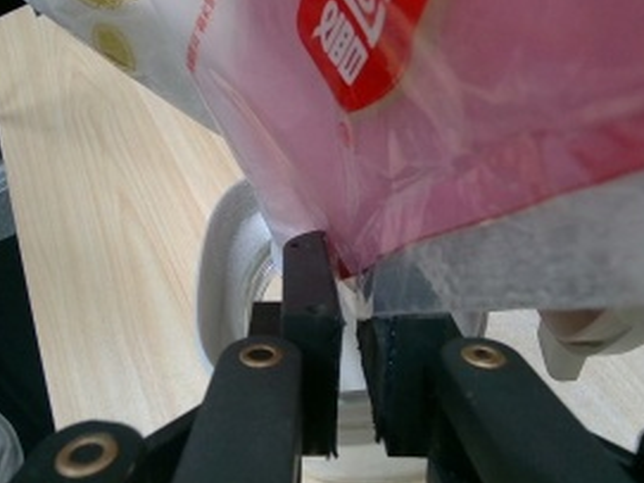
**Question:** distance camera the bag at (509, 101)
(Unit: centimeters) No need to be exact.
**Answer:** approximately 6 cm

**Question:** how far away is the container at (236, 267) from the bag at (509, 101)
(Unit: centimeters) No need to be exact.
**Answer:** approximately 11 cm

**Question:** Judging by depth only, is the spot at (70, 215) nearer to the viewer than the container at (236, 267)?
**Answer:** no

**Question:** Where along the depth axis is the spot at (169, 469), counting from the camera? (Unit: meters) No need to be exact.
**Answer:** approximately 0.07 m

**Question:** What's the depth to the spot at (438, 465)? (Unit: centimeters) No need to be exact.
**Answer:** approximately 8 cm

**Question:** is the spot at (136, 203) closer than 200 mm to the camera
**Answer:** no

